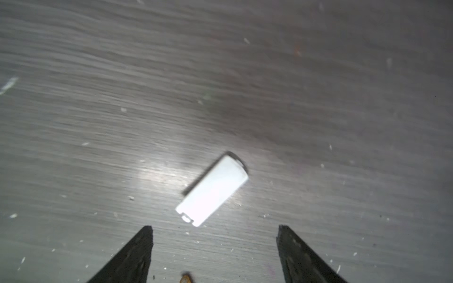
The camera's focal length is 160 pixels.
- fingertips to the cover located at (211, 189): 0.04 meters
